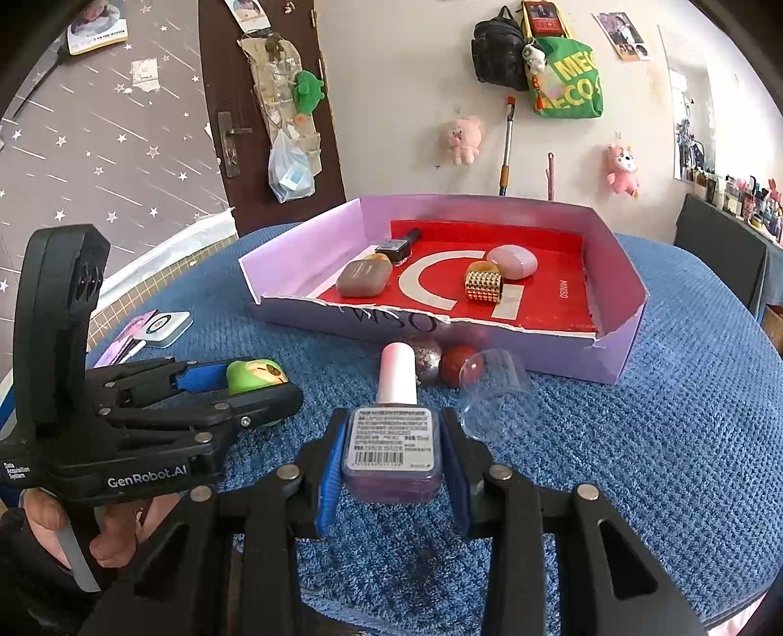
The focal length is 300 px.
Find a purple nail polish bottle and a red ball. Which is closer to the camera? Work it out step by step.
Purple nail polish bottle: pixel (392, 440), depth ~ 10.1 cm
Red ball: pixel (455, 356), depth ~ 17.7 cm
Depths: 10.1 < 17.7
Answer: purple nail polish bottle
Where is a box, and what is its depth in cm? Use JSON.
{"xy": [311, 252], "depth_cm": 32.7}
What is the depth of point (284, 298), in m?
0.23
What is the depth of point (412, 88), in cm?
103.0
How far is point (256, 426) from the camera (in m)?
0.13
